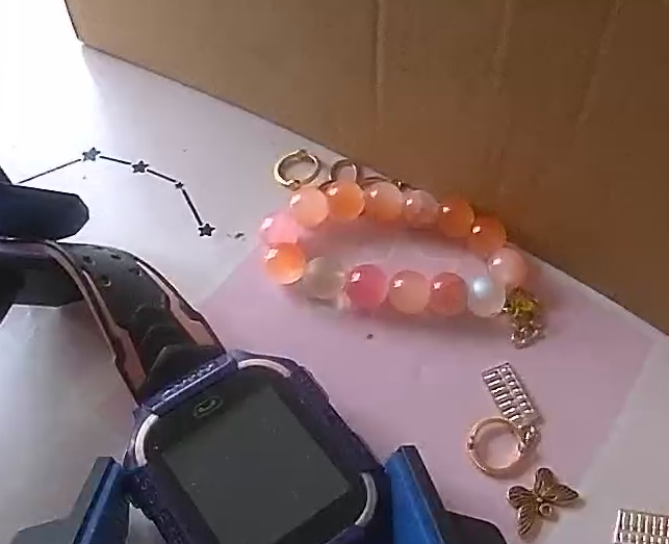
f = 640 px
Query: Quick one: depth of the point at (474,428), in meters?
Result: ~0.133 m
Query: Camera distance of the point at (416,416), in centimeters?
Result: ~13.4 cm
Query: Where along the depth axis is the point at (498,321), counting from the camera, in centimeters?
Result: ~14.7 cm
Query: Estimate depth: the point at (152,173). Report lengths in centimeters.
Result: ~17.3 cm
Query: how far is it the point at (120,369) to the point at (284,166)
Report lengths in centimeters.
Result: ~7.4 cm
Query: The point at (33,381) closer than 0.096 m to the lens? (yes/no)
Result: no
